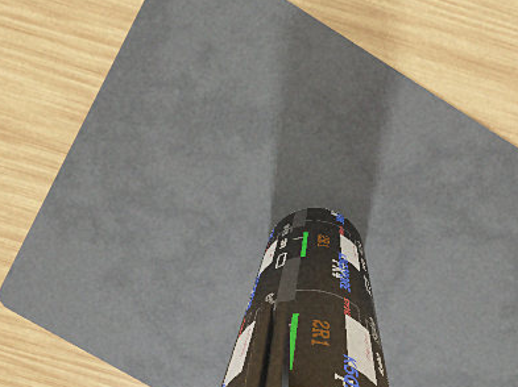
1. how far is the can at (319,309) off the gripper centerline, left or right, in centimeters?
right: 1.2 cm
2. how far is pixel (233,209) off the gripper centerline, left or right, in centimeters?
left: 3.4 cm
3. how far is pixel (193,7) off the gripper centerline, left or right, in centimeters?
left: 5.0 cm
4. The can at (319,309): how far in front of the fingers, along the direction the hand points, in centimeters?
2.6 cm
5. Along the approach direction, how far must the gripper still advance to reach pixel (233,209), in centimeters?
12.3 cm
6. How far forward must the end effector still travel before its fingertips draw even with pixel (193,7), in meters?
0.126 m
